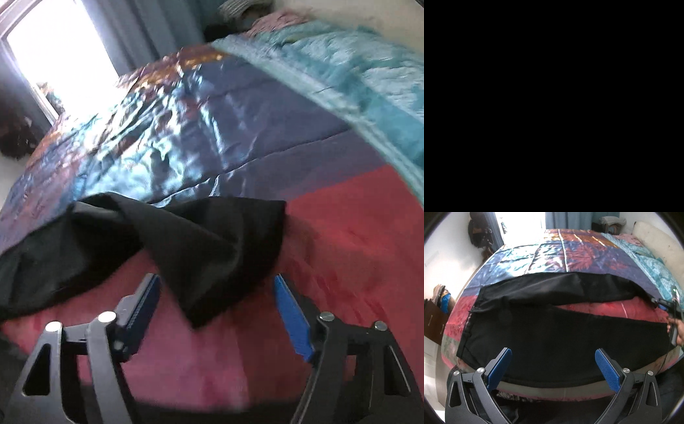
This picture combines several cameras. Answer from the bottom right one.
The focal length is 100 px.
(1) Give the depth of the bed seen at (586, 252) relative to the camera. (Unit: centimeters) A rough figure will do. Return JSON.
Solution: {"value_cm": 53}
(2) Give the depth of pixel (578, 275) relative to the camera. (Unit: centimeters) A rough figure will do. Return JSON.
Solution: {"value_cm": 37}
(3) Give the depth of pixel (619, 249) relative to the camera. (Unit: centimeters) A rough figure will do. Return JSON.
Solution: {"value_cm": 62}
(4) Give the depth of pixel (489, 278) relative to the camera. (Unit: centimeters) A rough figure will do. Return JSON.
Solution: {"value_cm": 44}
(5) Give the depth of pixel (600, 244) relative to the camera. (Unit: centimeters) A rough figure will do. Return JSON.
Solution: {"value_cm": 65}
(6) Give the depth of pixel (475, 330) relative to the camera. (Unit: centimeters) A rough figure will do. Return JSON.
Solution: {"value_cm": 26}
